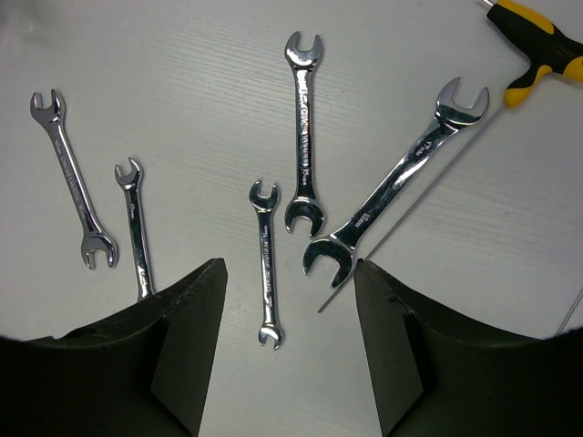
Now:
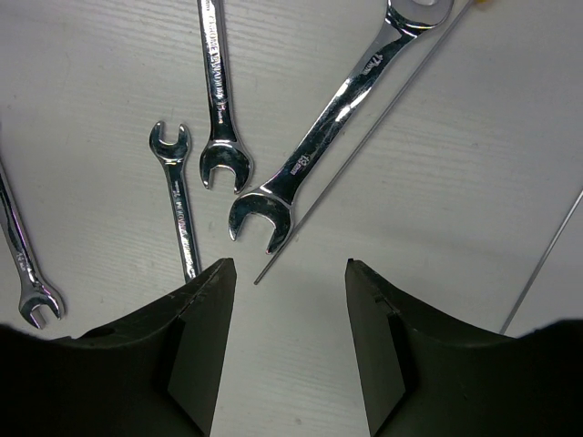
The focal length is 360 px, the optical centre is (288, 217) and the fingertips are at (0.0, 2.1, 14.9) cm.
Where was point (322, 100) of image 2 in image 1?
[383, 172]
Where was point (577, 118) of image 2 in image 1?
out of view
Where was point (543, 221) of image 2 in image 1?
[567, 281]
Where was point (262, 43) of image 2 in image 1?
[340, 129]
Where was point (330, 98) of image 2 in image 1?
[389, 171]
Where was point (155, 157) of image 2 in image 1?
[251, 206]
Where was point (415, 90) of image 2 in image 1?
[457, 169]
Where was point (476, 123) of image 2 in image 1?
[507, 197]
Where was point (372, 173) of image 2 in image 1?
[419, 231]
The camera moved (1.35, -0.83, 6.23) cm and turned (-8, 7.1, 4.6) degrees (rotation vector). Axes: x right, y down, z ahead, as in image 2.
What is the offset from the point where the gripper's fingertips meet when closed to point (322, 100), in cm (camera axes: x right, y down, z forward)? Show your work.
In image 1: (383, 172)
Lens distortion: small
With the camera's turn undone = (383, 172) rotated by (8, -7.1, -4.6) degrees = (333, 116)
Disparity in y = 116 - 100 = 16 px
Pixels from centre = 116 - 217 = -101 px
Depth = (focal length * move down - pixels from centre * move ahead) / disparity = (360 * (-0.83) - (-101) * 6.23) / 16 = (-298.8 - (-629.23)) / 16 = 330.43 / 16 = 20.7 cm
Right of the camera = (x - centre x) * depth / focal length = (322 - 288) * 20.7 / 360 = 2.0 cm
Down from the camera = (y - centre y) * depth / focal length = (100 - 217) * 20.7 / 360 = -6.7 cm
From the fingertips = (right, down, depth) - fingertips = (2.0, -6.7, 20.7) - (0.0, 2.1, 14.9) = (2.0, -8.8, 5.8) cm
Between the fingers? no
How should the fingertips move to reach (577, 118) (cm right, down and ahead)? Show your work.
In image 1: out of view, so can't triangulate
Depth by eye ≈ 19.4 cm
Right of the camera ≈ 15.8 cm
Down from the camera ≈ -5.4 cm
From the fingertips = (right, down, depth) - fingertips = (15.8, -5.4, 19.4) - (0.0, 2.1, 14.9) = (15.8, -7.5, 4.5) cm
Between the fingers? no
